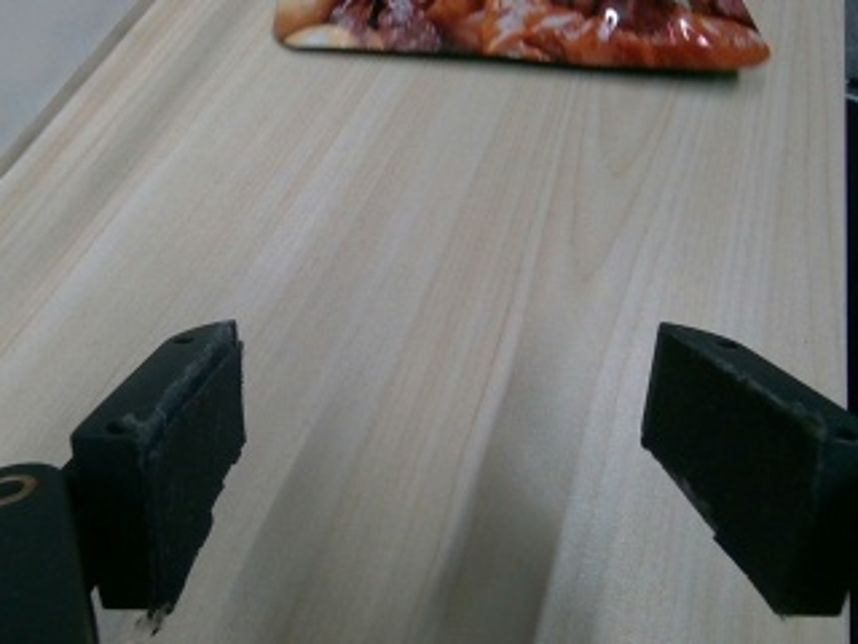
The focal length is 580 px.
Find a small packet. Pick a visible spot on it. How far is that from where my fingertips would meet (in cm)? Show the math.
Where the fingertips would meet: at (443, 361), depth ≈ 11.4 cm
Small packet: at (647, 33), depth ≈ 18.8 cm
Ahead = object depth - fingertip depth = 18.8 - 11.4 = 7.4 cm
Right of the fingertips ≈ 7.3 cm
Down from the fingertips ≈ -10.2 cm
Total distance = sqrt(ahead^2 + right^2 + down^2) = sqrt(7.4^2 + 7.3^2 + (-10.2)^2) = 14.6 cm
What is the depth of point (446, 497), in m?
0.126
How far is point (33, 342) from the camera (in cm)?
13.4
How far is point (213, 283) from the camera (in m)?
0.145
